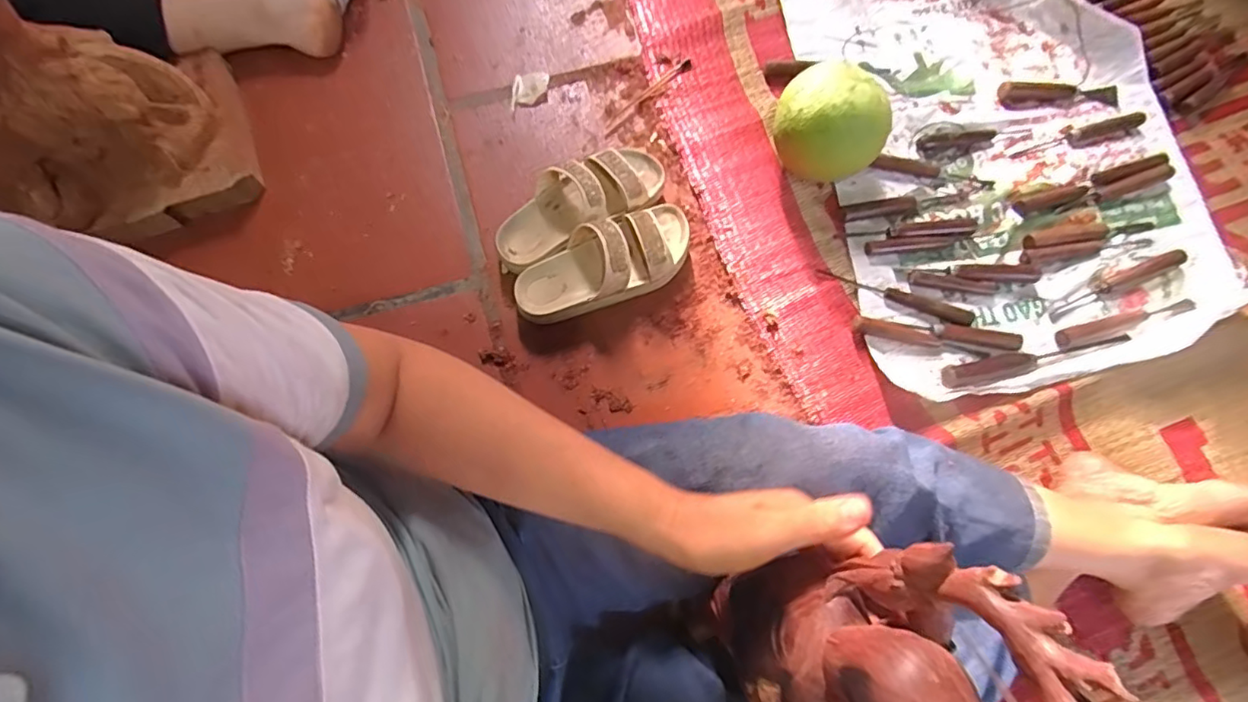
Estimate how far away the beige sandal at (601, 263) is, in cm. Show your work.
Edges: (513, 292), (690, 234)
Actual size: about 22.3 cm
Size in pixels = sqrt((690 - 513)^2 + (292 - 234)^2) = 186 px
Focal length: about 560 px
Distance from the camera = focal length * actual size / size in pixels = 560 * 22.3 / 186 = 67.1 cm
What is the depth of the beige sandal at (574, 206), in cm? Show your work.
Edges: (494, 242), (656, 159)
Actual size: about 22.6 cm
Size in pixels = sqrt((656 - 494)^2 + (242 - 159)^2) = 182 px
Distance from the camera = focal length * actual size / size in pixels = 560 * 22.6 / 182 = 69.5 cm
